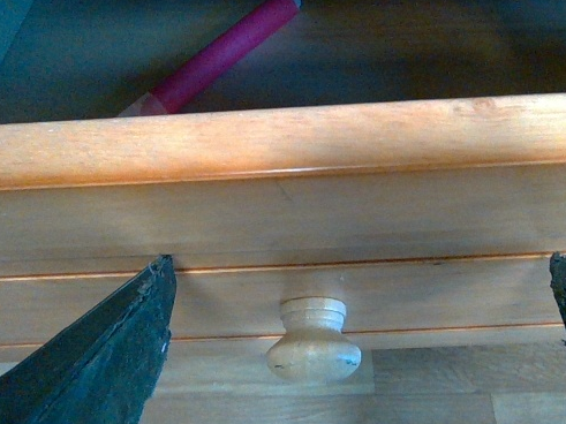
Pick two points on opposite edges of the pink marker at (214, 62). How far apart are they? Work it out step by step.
Physical size ≈ 1.5 cm
Opposite edges: (203, 48), (223, 73)
Size in pixels = √((223 − 203)² + (73 − 48)²) = 32 px
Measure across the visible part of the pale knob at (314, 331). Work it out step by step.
Physical size ≈ 2.0 cm
Opposite edges: (314, 296), (314, 381)
Size in pixels = 381 − 296 = 85 px
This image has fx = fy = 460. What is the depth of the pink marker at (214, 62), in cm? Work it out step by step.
Depth = focal length × physical size / size in pixels = 460 × 1.5 / 32 = 21.6 cm
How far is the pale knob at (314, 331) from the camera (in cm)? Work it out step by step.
Depth = focal length × physical size / size in pixels = 460 × 2.0 / 85 = 10.8 cm
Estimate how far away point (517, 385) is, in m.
0.406
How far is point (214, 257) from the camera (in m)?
0.097
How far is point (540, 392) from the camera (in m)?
0.402
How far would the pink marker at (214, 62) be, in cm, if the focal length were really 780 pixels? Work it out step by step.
Depth = focal length × physical size / size in pixels = 780 × 1.5 / 32 = 36.6 cm
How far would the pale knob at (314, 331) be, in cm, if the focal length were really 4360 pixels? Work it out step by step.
Depth = focal length × physical size / size in pixels = 4360 × 2.0 / 85 = 102.6 cm
